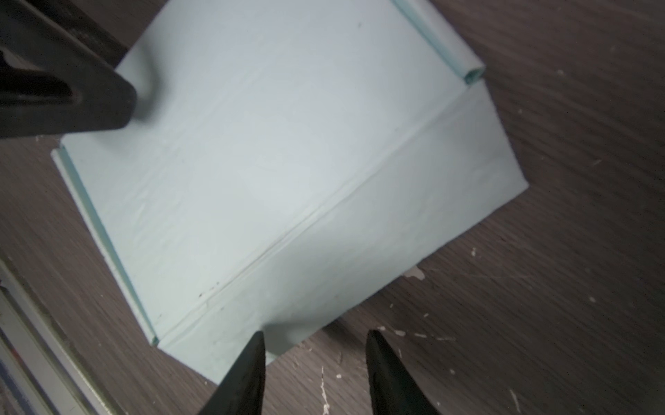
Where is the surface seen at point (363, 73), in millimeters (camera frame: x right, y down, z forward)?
(15, -40, 73)

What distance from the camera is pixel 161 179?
3.65 inches

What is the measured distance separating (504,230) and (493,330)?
4.1cm

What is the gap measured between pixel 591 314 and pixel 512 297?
0.088ft

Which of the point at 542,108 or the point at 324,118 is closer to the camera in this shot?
the point at 324,118

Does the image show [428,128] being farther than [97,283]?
No

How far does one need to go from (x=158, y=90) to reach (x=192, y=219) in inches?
2.02

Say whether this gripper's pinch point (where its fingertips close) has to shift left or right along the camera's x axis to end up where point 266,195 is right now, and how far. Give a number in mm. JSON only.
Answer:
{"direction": "left", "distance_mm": 17}

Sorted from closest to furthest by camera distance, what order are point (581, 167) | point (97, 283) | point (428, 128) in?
point (428, 128) → point (581, 167) → point (97, 283)

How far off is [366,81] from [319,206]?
0.040 metres

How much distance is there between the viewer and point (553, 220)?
0.096 m

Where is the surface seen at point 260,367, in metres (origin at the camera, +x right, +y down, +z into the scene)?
(-0.020, 0.053, 0.083)

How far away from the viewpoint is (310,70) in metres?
0.077

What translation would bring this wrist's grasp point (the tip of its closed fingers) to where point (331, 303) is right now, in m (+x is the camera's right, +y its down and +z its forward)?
(0.007, -0.015, 0.001)

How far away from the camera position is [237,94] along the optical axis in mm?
85

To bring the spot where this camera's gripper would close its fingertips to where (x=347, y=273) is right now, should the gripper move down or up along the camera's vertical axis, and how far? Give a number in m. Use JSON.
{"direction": "up", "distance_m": 0.028}

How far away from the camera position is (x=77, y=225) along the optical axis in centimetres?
16.9

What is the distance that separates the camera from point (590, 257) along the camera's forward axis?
93mm

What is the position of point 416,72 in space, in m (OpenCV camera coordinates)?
(0.030, -0.039, 0.070)

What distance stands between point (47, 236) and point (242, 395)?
0.722 feet

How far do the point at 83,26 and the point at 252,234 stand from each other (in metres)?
0.114

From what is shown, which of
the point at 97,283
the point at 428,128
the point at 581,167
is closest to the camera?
the point at 428,128

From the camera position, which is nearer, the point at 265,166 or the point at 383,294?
the point at 265,166

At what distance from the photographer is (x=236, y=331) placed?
9.8cm

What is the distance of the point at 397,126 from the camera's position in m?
0.071

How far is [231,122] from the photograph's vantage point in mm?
85

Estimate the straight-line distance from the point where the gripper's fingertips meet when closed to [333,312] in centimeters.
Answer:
1.3
